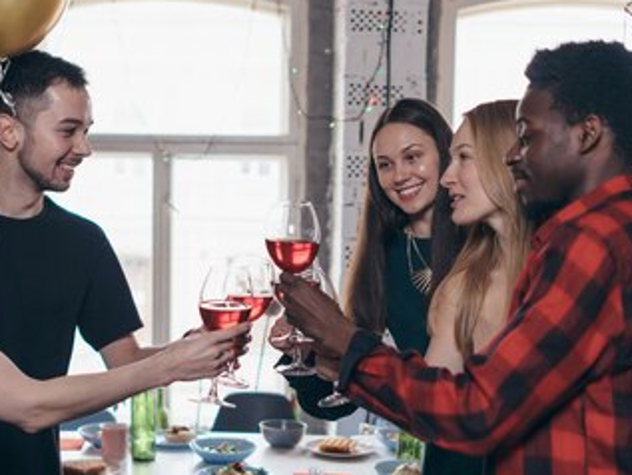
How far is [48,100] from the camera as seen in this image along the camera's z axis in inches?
89.2

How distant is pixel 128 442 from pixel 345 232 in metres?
1.34

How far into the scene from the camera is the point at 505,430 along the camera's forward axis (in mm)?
1467

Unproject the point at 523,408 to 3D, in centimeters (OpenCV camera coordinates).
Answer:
(28, 24, 145)

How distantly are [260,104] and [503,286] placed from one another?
257cm

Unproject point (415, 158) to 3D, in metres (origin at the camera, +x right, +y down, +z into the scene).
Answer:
(0.24, -0.19, 2.62)

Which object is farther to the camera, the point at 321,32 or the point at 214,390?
the point at 321,32

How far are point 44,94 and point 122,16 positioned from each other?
2.35m

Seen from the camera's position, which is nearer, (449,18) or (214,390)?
(214,390)

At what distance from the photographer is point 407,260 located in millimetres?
2647

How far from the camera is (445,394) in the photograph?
1.48 meters

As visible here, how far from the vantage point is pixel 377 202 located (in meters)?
2.69

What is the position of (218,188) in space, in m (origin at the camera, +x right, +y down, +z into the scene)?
(-0.43, -0.22, 4.57)

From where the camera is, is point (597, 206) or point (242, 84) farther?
point (242, 84)

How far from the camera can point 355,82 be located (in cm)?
421

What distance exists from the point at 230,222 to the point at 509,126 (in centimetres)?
249

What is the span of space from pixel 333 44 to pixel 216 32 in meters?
0.53

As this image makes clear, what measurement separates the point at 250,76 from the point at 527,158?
3.08 metres

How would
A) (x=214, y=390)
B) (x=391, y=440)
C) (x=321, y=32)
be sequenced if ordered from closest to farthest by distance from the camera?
(x=214, y=390) → (x=391, y=440) → (x=321, y=32)

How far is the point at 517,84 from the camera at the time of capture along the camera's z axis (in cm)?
478

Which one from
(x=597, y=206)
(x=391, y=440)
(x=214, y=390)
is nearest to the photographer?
(x=597, y=206)

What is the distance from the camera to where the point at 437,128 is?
8.69 feet

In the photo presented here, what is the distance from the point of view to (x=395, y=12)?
422 centimetres
